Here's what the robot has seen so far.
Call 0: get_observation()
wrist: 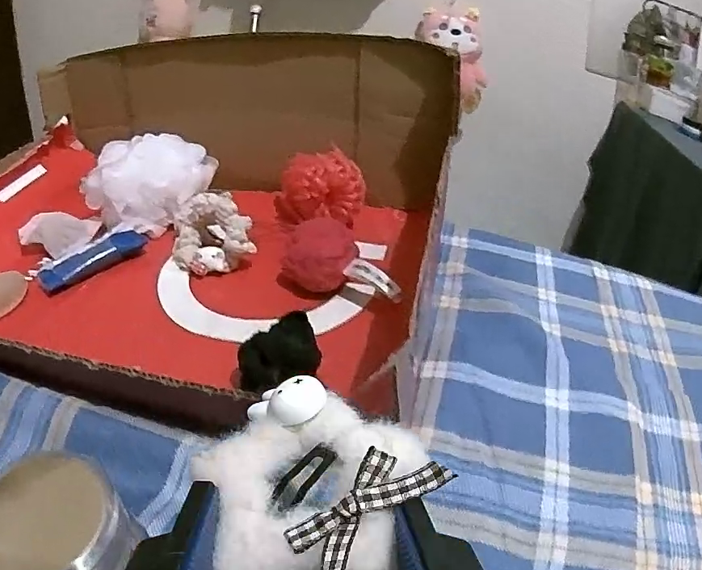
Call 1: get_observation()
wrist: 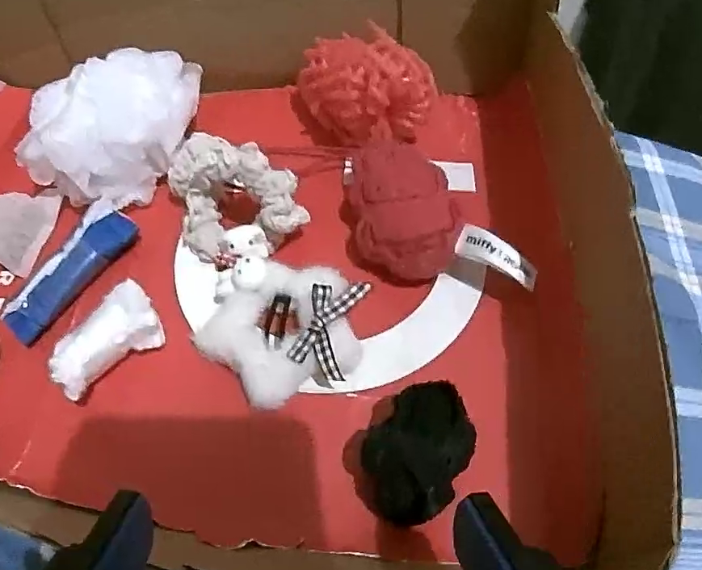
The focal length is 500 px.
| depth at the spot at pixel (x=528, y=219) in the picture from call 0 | 130 cm. |
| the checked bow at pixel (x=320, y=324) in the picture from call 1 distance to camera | 18 cm. |
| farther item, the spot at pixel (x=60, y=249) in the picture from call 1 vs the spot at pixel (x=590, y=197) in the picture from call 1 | The spot at pixel (x=60, y=249) in the picture from call 1. |
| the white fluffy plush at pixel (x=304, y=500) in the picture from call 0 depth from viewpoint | 11 cm. |
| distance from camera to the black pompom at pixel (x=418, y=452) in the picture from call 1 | 14 cm. |
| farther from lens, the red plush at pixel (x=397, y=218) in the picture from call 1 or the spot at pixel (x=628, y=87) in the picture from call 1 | The spot at pixel (x=628, y=87) in the picture from call 1. |
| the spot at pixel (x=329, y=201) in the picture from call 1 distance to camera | 23 cm. |
